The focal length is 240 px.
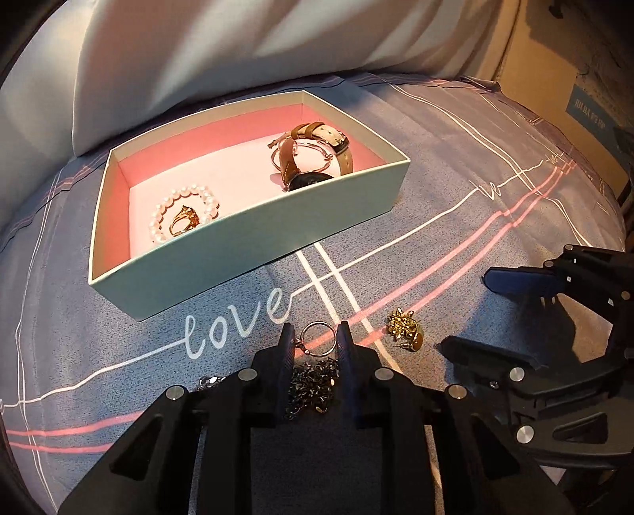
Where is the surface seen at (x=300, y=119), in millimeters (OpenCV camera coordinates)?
(-18, -159, 228)

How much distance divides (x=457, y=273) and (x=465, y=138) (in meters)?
0.239

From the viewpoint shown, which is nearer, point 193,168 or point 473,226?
point 473,226

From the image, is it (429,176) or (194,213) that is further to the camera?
(429,176)

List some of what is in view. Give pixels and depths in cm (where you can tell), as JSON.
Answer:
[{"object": "bedsheet", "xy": [455, 166], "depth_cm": 20.6}, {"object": "silver chain", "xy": [311, 382]}]

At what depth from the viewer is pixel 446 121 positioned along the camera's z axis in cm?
27.4

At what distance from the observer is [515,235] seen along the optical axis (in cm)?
15.6

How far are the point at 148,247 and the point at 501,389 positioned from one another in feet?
0.750

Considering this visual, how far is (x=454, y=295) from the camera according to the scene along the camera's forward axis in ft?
0.453

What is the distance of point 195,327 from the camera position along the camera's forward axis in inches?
4.69

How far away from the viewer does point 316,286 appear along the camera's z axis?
142 mm

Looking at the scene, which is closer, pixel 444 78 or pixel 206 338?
pixel 206 338

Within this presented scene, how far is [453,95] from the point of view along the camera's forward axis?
36.3 centimetres

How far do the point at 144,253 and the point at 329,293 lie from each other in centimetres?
10.0

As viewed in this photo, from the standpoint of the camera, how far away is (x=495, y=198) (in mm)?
191

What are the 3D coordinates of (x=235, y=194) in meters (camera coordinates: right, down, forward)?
(-0.064, -0.057, 0.179)

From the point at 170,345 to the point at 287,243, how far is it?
0.297 feet

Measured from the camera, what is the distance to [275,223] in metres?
0.123
